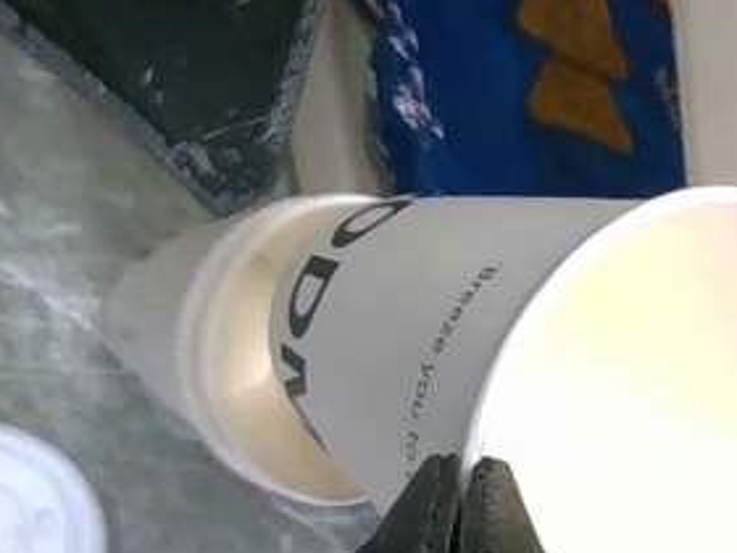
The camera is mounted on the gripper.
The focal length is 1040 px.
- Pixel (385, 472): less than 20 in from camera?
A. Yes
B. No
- A. Yes
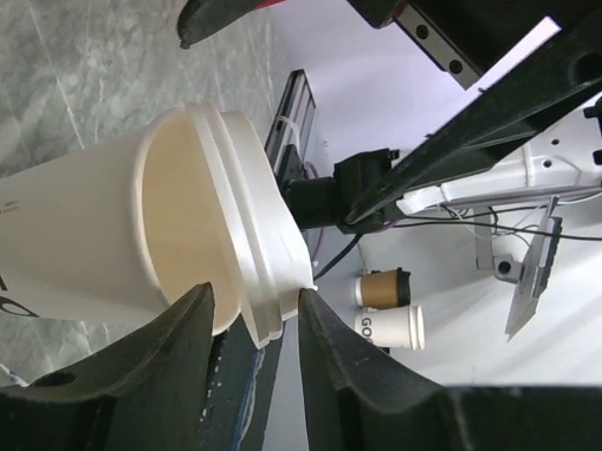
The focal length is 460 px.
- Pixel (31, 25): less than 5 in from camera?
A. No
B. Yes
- A. No
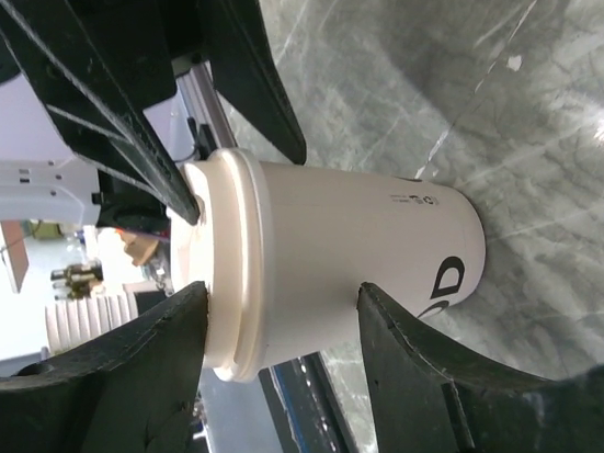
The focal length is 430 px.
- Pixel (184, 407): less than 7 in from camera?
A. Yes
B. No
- A. Yes
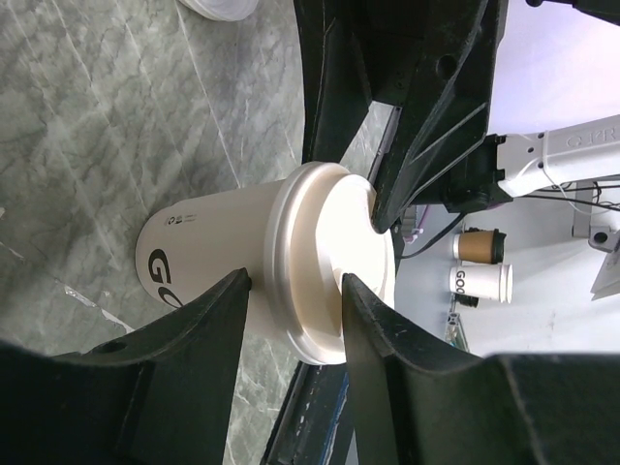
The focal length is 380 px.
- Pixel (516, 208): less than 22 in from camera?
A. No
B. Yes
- A. No
